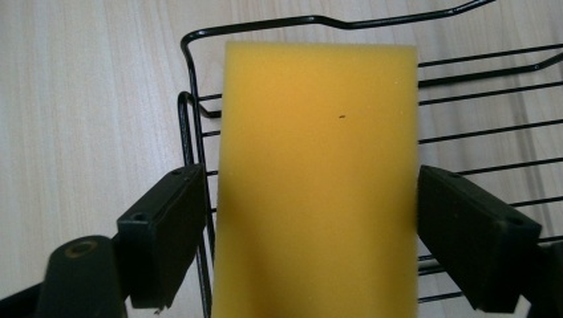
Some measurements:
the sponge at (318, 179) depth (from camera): 0.097m
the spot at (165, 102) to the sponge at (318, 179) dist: 0.115m
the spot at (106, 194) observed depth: 0.166m
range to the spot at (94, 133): 0.168m
